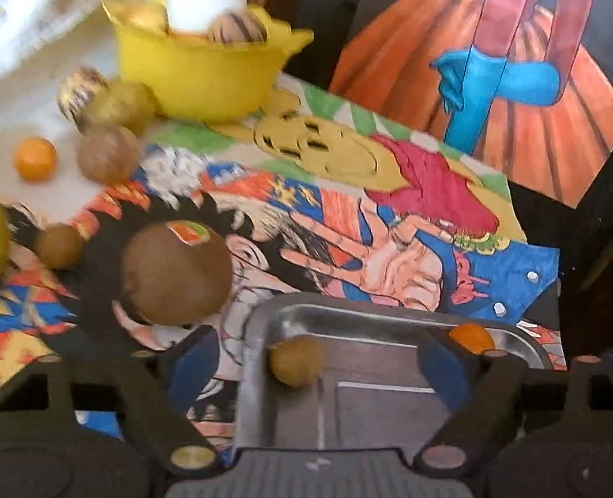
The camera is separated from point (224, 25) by 30.9 centimetres.
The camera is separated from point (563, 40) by 59.3 centimetres.
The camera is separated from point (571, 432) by 5.8 centimetres.
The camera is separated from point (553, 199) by 78.3 centimetres.
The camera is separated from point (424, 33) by 64.3 centimetres.
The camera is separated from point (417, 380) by 23.8 centimetres.
